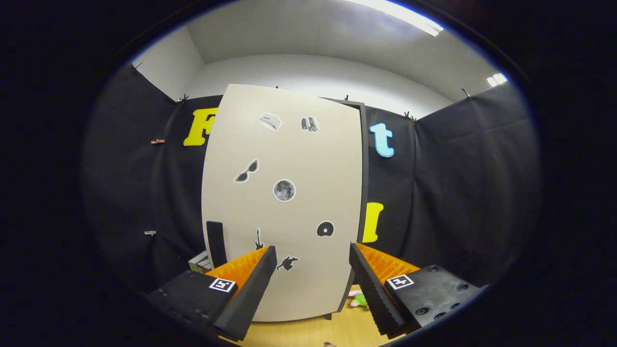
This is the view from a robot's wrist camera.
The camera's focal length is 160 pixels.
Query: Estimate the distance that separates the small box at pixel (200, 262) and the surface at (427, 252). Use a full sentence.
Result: The small box at pixel (200, 262) and the surface at (427, 252) sit about 136.2cm from each other.
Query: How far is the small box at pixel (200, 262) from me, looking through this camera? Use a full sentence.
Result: The range from the camera to the small box at pixel (200, 262) is 46.2cm.
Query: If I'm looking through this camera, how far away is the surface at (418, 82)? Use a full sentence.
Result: The depth of the surface at (418, 82) is 121.6cm.
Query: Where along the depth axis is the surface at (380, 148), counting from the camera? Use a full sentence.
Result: The estimated depth of the surface at (380, 148) from the camera is 91.6cm.
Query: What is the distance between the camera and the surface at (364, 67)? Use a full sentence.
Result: The camera sees the surface at (364, 67) at a depth of 109.9cm.
